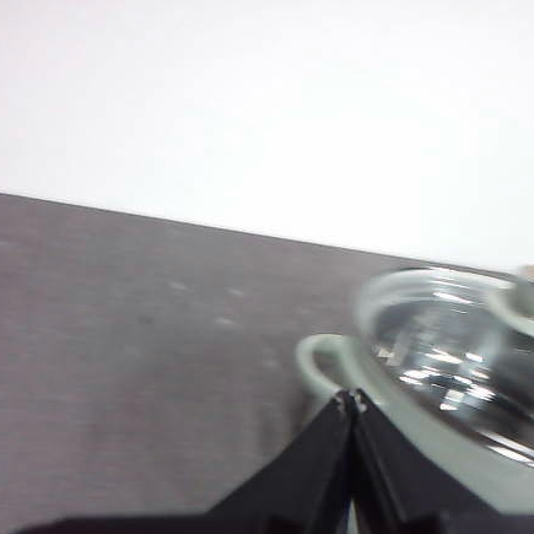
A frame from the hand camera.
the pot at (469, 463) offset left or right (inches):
2.4 right
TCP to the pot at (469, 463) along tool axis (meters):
0.126
